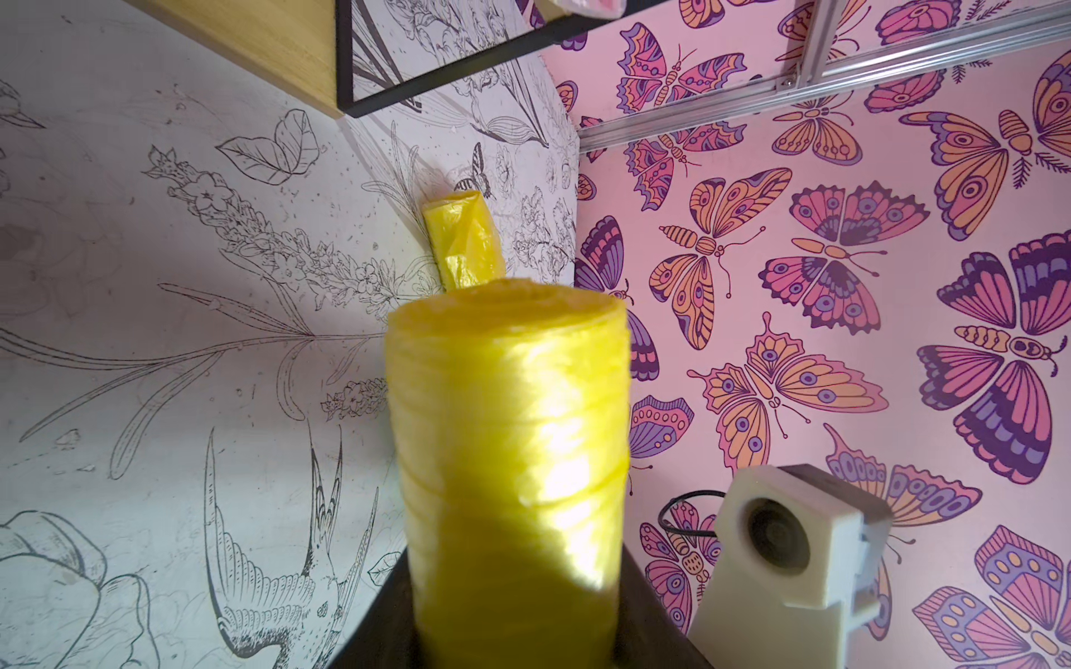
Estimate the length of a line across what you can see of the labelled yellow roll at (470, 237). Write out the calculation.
Actual size ≈ 6.1 cm
Endpoints: (432, 248), (496, 230)
Size in pixels = √((496 - 432)² + (248 - 230)²) = 66 px
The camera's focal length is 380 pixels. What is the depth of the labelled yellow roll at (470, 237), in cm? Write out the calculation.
Depth = focal length · actual size / size in pixels = 380 · 6.1 / 66 = 35.1 cm
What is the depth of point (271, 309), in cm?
22.8
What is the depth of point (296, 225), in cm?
24.3
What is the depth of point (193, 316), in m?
0.193
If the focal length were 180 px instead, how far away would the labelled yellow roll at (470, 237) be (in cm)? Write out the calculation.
Depth = focal length · actual size / size in pixels = 180 · 6.1 / 66 = 16.6 cm
